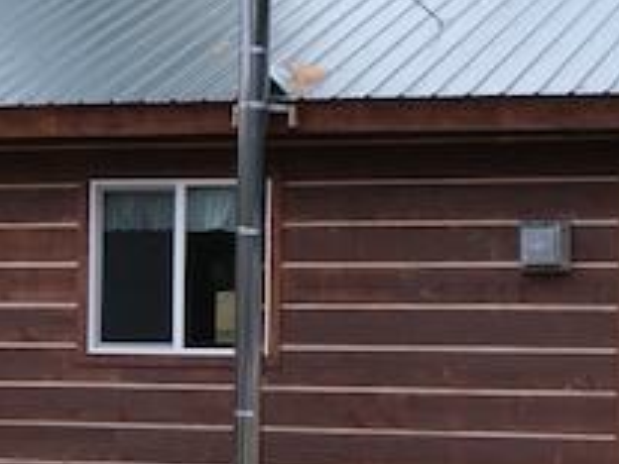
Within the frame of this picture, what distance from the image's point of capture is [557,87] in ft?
44.9

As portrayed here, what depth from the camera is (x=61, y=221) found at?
15372 millimetres

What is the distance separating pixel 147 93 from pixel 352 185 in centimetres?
137

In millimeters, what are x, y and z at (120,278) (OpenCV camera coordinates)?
(-1204, 293, 15267)

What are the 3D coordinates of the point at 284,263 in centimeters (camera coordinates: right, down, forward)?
(-16, 19, 1478)

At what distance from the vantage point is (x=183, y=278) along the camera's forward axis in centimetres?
1498

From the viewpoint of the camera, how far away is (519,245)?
1427cm

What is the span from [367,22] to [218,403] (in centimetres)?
268

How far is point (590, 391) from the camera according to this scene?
1414 cm

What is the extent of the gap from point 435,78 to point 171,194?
198 cm

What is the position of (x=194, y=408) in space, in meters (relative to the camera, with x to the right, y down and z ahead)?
(-0.72, 1.11, 14.98)

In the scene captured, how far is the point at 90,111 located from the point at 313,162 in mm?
1398

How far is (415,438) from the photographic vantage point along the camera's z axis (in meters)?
14.5

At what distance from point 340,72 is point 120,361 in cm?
234

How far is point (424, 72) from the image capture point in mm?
14313

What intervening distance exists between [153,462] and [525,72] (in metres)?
3.44

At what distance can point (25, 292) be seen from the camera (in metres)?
15.5

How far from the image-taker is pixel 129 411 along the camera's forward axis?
49.7 ft
